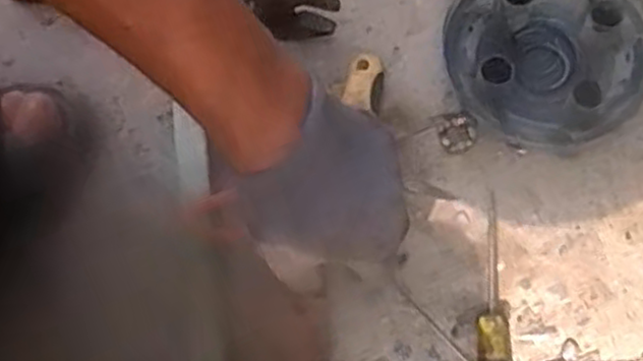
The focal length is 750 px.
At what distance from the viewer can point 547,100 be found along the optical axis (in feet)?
1.91

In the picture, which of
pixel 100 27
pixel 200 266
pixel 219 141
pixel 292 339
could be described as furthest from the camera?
pixel 200 266

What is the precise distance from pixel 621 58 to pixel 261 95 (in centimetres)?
34.7

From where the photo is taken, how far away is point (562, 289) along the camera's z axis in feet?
1.74

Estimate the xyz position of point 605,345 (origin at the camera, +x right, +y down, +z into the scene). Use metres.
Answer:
(0.203, 0.118, 0.514)

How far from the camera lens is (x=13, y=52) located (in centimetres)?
67.5

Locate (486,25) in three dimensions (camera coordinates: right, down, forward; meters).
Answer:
(0.132, -0.124, 0.600)

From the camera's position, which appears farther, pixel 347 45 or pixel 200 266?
pixel 347 45

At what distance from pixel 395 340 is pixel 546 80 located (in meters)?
0.24

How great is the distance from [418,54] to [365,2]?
0.07m

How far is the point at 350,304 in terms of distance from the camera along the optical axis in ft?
1.80

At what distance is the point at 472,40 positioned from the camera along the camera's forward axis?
593 mm

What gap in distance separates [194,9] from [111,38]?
36 millimetres

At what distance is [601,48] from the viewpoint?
585 millimetres

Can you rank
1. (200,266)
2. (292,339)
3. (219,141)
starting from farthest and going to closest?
1. (200,266)
2. (292,339)
3. (219,141)

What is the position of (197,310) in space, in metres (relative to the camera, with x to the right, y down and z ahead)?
(-0.087, 0.093, 0.547)

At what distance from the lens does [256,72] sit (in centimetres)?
34.8

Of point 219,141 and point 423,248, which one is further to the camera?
point 423,248

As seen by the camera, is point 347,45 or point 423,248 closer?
point 423,248

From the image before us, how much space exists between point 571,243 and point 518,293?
0.180ft

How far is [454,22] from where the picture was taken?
0.59 meters

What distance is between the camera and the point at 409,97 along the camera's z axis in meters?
0.61

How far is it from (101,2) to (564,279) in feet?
1.22
